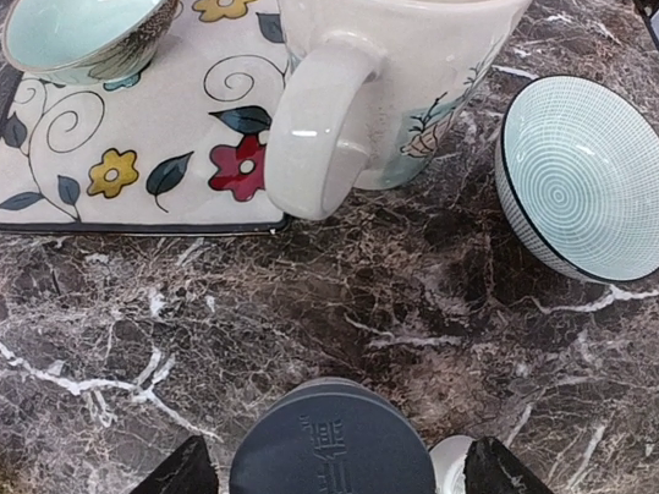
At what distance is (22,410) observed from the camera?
188 millimetres

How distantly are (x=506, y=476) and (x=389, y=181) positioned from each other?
6.42 inches

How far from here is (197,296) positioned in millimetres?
210

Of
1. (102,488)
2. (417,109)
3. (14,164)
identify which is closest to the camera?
(417,109)

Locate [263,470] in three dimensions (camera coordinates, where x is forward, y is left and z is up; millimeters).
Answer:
(90, 16, -53)

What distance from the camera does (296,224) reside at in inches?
8.69

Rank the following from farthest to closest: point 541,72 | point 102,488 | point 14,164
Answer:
point 541,72
point 14,164
point 102,488

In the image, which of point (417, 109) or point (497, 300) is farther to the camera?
point (497, 300)

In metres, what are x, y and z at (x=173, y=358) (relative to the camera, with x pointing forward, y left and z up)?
(0.200, 0.081, -0.057)

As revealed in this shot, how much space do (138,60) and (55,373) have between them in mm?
184

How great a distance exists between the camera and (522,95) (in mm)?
179

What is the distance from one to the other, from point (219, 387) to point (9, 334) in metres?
0.14

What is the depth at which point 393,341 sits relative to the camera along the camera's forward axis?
0.20m

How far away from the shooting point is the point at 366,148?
0.17 meters

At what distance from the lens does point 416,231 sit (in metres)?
0.22

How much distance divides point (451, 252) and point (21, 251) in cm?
25.8

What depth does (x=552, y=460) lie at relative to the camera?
0.19m

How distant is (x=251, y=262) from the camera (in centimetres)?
21.5

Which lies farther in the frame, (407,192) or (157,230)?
(407,192)

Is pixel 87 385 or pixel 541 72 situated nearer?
pixel 87 385

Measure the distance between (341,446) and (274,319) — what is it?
11.9cm

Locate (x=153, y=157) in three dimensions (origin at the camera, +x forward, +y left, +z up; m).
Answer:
(0.221, 0.100, 0.051)

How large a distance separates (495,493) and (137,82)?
0.906ft
